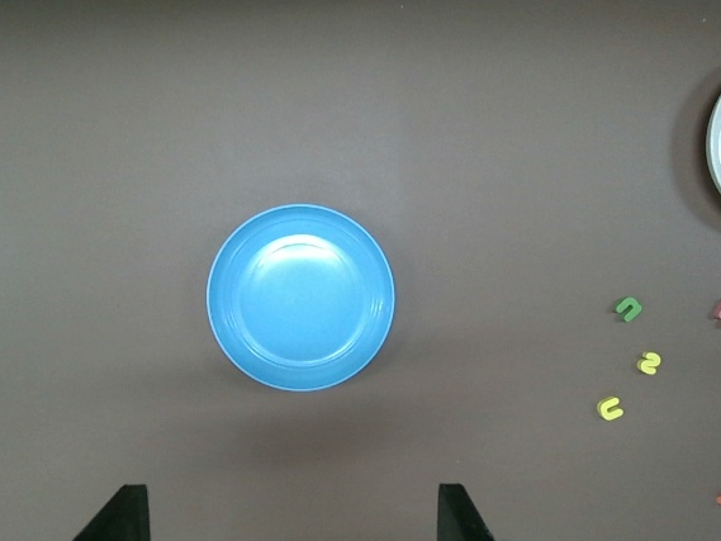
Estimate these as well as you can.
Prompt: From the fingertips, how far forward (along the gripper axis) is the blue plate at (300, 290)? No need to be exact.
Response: 37 centimetres

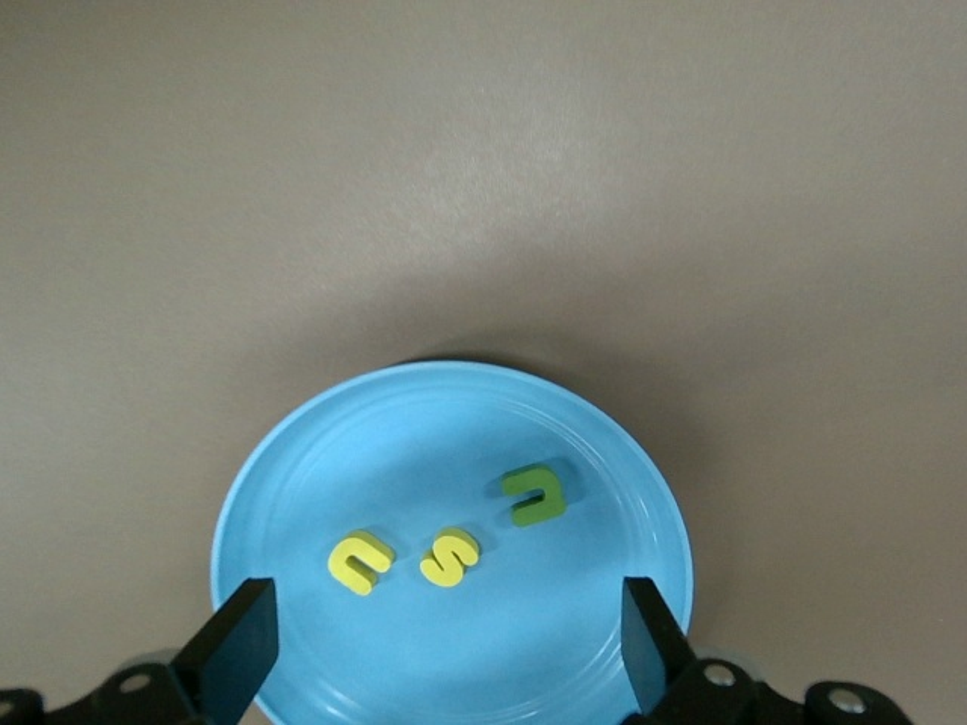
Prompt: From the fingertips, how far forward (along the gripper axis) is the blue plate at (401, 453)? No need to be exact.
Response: 8 centimetres

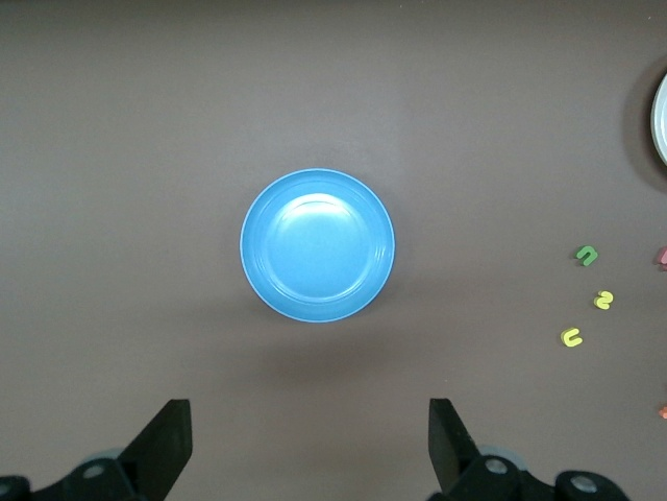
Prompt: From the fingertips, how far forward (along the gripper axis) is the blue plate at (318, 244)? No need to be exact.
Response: 38 centimetres

